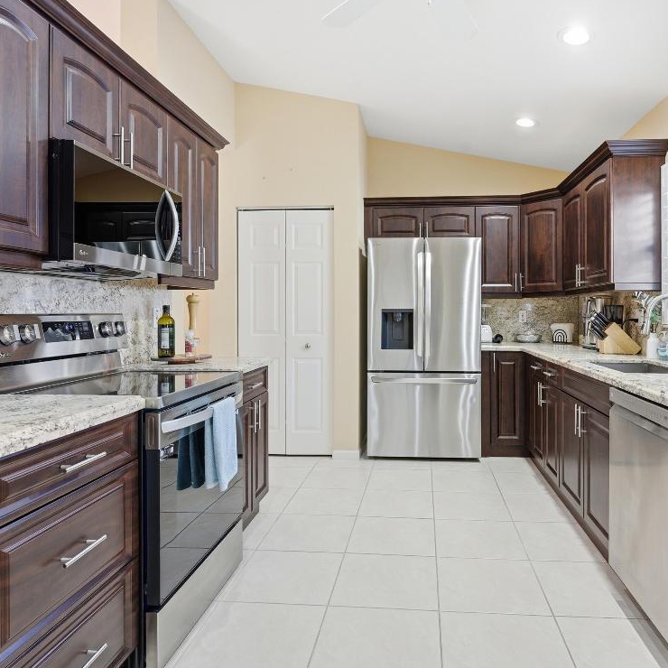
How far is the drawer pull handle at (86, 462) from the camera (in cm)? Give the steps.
Endpoints: (61, 470), (107, 452)
Actual size ~ 12.7 cm
Size in pixels = sqrt((107 - 61)**2 + (470 - 452)**2) = 49 px
Focal length ~ 490 px
Distance from the camera = focal length * actual size / size in pixels = 490 * 12.7 / 49 = 127.0 cm
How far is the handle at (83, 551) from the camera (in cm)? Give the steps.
Endpoints: (61, 565), (105, 534)
Actual size ~ 14.9 cm
Size in pixels = sqrt((105 - 61)**2 + (565 - 534)**2) = 54 px
Distance from the camera = focal length * actual size / size in pixels = 490 * 14.9 / 54 = 135.2 cm
